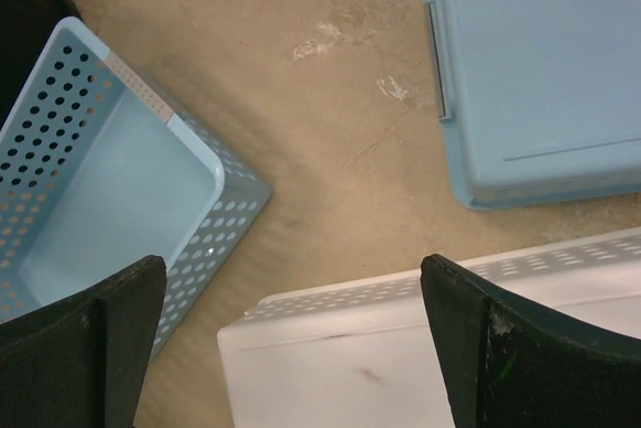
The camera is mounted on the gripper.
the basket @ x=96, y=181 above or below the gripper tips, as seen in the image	above
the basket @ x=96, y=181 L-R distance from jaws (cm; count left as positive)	19.9
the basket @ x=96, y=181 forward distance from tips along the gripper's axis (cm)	21.7
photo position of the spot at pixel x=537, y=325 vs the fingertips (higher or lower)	lower
